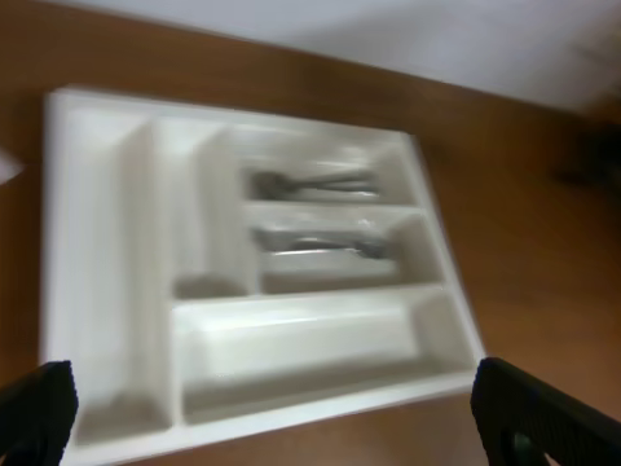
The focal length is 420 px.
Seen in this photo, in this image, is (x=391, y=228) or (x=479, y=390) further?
(x=391, y=228)

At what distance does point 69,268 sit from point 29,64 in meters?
0.26

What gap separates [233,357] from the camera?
0.40 metres

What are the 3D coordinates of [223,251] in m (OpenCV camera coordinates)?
(-0.092, 0.020, 0.434)

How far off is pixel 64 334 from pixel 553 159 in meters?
0.85

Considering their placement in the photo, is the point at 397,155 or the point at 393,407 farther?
the point at 397,155

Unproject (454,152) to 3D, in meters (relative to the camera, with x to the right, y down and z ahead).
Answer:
(0.230, -0.130, 0.693)

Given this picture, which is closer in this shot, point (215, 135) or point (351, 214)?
point (215, 135)

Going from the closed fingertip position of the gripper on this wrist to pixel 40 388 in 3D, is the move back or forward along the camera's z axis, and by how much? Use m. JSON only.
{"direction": "back", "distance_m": 0.017}

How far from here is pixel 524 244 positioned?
67.7 cm

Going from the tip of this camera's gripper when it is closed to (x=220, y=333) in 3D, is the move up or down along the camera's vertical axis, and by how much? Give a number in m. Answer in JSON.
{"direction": "down", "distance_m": 0.063}

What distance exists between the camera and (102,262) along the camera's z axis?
0.38 m

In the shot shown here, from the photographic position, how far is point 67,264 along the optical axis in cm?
32.0

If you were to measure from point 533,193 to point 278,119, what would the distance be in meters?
0.49

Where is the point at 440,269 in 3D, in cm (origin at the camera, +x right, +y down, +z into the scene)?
(15.4, 4.4, 51.4)

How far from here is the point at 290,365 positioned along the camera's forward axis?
42.0 cm

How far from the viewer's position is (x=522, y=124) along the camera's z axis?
2.709ft

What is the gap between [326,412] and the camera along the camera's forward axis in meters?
0.37

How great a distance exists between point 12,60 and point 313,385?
0.47 meters

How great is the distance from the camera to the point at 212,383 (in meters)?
0.38

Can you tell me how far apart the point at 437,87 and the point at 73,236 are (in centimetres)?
64.5

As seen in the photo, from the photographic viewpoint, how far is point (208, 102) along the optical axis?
51.3 centimetres

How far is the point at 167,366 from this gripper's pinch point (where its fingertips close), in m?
0.27

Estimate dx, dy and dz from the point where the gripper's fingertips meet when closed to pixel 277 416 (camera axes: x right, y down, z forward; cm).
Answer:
(-2.0, 12.0, 25.7)

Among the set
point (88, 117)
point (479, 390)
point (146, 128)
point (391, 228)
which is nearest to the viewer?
point (479, 390)

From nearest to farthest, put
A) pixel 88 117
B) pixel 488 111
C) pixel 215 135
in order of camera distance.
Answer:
1. pixel 88 117
2. pixel 215 135
3. pixel 488 111

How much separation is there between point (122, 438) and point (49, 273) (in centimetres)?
13.6
